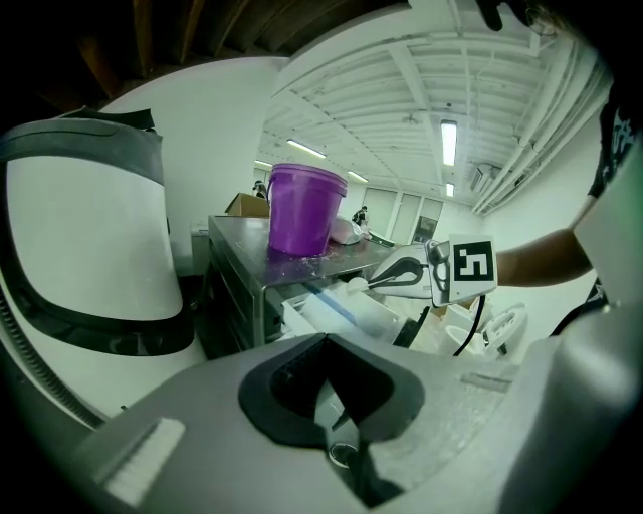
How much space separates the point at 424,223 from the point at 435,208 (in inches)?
24.20

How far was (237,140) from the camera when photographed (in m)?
1.044

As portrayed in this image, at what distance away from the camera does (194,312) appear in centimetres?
101.2

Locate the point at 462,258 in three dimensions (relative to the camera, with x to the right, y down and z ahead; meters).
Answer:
(0.187, -0.001, 0.160)

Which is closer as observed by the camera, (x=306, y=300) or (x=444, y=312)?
(x=306, y=300)

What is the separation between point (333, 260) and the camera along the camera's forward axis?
0.312 metres

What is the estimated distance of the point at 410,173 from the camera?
346.4 cm

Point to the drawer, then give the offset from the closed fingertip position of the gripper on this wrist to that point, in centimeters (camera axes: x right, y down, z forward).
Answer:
(338, 309), offset (1.8, 3.1, 13.5)

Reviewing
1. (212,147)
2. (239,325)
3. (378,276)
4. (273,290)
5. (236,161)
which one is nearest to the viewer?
(273,290)

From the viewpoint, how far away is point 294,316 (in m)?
0.210

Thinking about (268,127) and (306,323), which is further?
(268,127)

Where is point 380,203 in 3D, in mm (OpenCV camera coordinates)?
(2040, -1997, 5008)

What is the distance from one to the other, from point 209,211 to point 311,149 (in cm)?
312.5

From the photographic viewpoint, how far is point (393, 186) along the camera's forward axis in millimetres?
4629

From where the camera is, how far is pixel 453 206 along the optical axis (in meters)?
3.661

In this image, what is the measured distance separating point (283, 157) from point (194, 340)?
16.178 feet

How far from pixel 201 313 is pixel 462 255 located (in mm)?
1561

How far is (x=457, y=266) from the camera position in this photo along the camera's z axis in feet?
0.533
